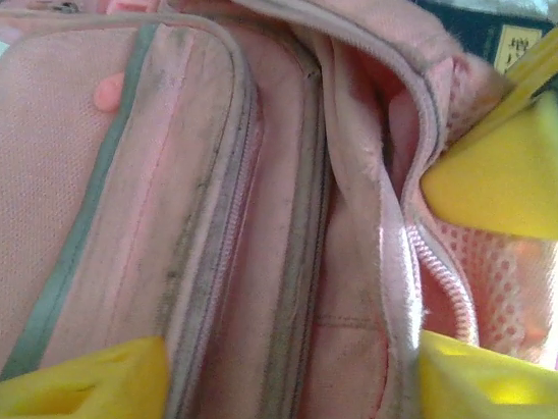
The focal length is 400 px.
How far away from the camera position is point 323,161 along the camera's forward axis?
0.389ft

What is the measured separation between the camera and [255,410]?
0.098 m

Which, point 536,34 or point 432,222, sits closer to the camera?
point 432,222

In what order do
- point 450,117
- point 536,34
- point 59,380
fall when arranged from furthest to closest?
1. point 536,34
2. point 450,117
3. point 59,380

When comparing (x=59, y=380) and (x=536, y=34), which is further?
(x=536, y=34)

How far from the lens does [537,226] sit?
9.0 centimetres

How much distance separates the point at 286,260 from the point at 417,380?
0.044 metres

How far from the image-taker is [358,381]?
9.2 cm

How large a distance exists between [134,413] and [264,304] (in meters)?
0.041

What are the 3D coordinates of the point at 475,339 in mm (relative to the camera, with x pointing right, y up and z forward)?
(49, -33, 99)

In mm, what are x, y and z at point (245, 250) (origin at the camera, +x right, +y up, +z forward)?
(-10, -12, 114)

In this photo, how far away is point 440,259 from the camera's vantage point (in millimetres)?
100

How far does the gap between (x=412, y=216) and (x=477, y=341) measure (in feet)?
0.119

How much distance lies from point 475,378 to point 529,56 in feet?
0.311

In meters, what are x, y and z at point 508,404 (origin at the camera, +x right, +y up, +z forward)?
(0.036, -0.030, 0.061)

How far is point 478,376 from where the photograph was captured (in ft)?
0.231

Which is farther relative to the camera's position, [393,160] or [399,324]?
[393,160]

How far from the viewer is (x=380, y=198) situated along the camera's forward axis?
0.298ft

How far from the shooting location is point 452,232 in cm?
10.8

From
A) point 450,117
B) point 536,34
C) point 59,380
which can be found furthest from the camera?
point 536,34

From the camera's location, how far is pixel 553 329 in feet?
0.331

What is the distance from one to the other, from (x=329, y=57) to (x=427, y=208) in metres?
0.053

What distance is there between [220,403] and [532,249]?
88 millimetres
